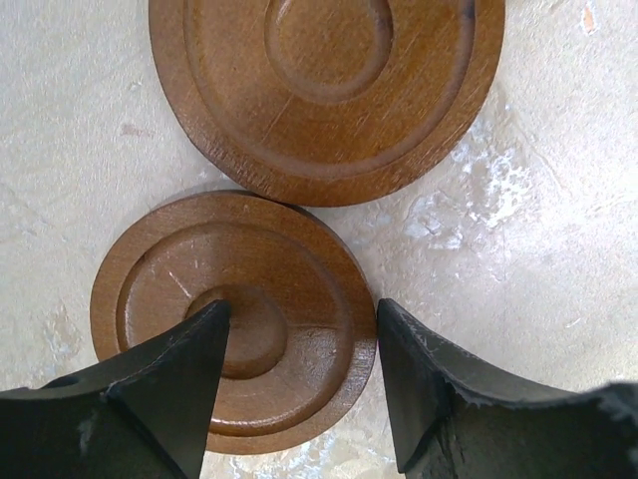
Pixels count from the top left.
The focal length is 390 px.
**Of the two, the spot at <538, 20> and the spot at <279, 435>, which one is farther back?**
The spot at <279, 435>.

**What distance separates the spot at <293, 231> from the spot at <541, 368> (cm)?**
11.9cm.

**So is the spot at <107, 125> further from the camera than 30cm, would you say? Yes or no?**
No.

**For this image, determine the depth of the spot at <293, 231>. Measure in cm.**
13.7cm.

**In three-dimensional space, how far apart are the spot at <107, 125> and the spot at <279, 435> (cm)?**
13.6cm.

